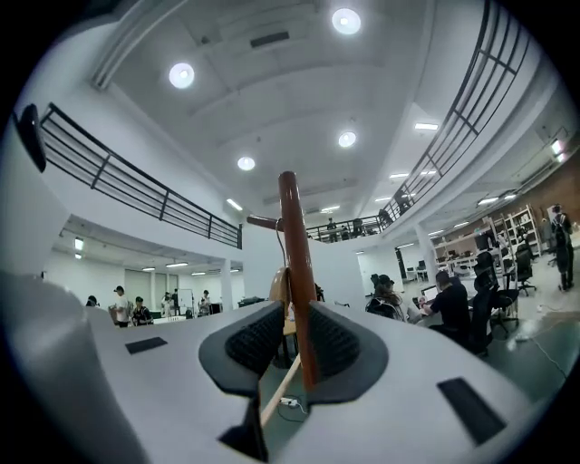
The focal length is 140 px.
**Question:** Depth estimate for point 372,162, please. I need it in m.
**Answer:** Approx. 5.48 m

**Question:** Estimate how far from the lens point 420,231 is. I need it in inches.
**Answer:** Approx. 132 in

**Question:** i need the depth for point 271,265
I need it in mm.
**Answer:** Approx. 4801 mm

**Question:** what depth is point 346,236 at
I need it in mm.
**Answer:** Approx. 6967 mm

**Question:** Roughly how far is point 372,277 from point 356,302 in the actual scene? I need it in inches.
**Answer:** Approx. 130 in

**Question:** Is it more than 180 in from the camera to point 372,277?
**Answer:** Yes

